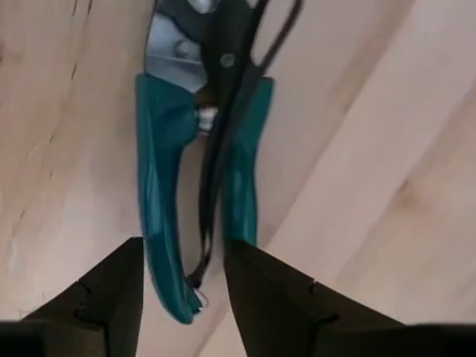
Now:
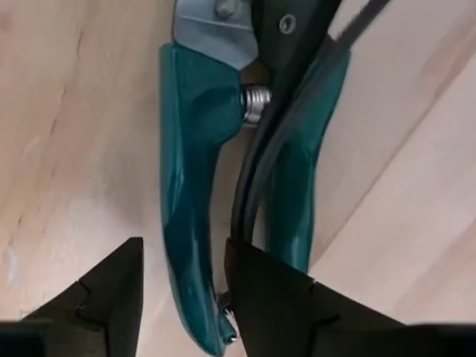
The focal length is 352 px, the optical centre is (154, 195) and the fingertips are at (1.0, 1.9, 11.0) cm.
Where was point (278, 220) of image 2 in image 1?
[230, 207]
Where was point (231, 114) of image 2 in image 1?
[188, 125]
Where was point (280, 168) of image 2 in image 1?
[229, 166]
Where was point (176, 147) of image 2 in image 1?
[149, 152]
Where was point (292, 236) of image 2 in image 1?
[242, 218]
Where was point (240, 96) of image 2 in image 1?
[194, 111]
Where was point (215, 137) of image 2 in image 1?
[178, 143]
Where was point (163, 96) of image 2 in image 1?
[138, 112]
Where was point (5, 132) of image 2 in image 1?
[14, 141]
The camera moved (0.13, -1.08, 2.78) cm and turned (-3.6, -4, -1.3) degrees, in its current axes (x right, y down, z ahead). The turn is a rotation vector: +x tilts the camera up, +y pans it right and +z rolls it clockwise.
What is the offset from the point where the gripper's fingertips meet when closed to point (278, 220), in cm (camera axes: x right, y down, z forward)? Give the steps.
In image 1: (230, 207)
Lens distortion: small
Without the rotation = (230, 207) rotated by (3.6, 4, 1.3) degrees = (256, 187)
Parallax in y = 187 - 220 = -33 px
Pixels from centre = 187 - 195 = -8 px
Depth = (focal length · move down - pixels from centre · move ahead) / parallax = (352 · (-1.08) - (-8) · 2.78) / (-33) = (-380.16 - (-22.24)) / (-33) = -357.92 / (-33) = 10.8 cm
Right of the camera = (x - centre x) · depth / focal length = (278 - 154) · 10.8 / 352 = 3.8 cm
Down from the camera = (y - centre y) · depth / focal length = (220 - 195) · 10.8 / 352 = 0.8 cm
Offset = (right, down, depth) - fingertips = (3.8, 0.8, 10.8) - (1.0, 1.9, 11.0) = (2.8, -1.1, -0.2) cm
Between the fingers? maybe
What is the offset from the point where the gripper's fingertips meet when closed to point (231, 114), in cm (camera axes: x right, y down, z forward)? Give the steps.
In image 1: (188, 125)
Lens distortion: small, but the shift is too small to rely on once the turn is undone
Depth ≈ 9.1 cm
Right of the camera = (x - centre x) · depth / focal length = (231 - 154) · 9.1 / 352 = 2.0 cm
Down from the camera = (y - centre y) · depth / focal length = (114 - 195) · 9.1 / 352 = -2.1 cm
Offset = (right, down, depth) - fingertips = (2.0, -2.1, 9.1) - (1.0, 1.9, 11.0) = (1.0, -4.0, -1.9) cm
Between the fingers? no
